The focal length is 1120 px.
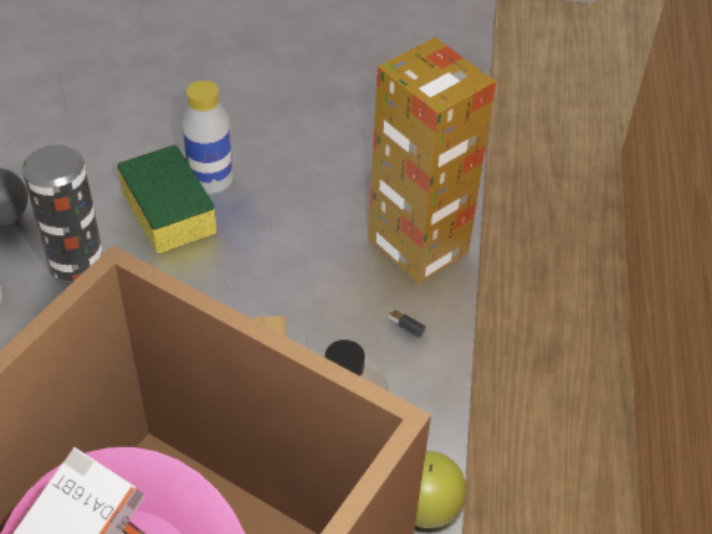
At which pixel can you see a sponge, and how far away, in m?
(166, 199), 1.072 m

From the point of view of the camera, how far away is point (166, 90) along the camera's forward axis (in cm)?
123.8

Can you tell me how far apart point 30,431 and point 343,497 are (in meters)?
0.23

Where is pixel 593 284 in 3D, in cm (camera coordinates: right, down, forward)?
(46.3, 3.5, 218.8)

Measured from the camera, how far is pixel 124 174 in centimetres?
109.2

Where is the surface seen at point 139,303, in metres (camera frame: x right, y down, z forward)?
(-0.155, 0.026, 0.797)

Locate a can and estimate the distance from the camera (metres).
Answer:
(62, 209), 0.974 metres

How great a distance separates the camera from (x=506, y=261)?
222.1cm

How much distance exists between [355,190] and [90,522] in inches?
22.02

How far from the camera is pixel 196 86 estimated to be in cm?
106.7

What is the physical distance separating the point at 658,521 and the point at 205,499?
118.0cm

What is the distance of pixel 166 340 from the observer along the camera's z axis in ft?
2.66

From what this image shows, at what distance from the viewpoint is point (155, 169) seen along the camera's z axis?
3.602 ft

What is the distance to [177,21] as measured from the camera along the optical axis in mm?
1322

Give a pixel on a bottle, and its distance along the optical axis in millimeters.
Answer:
(208,137), 1078 millimeters

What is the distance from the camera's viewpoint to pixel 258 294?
1.05 m
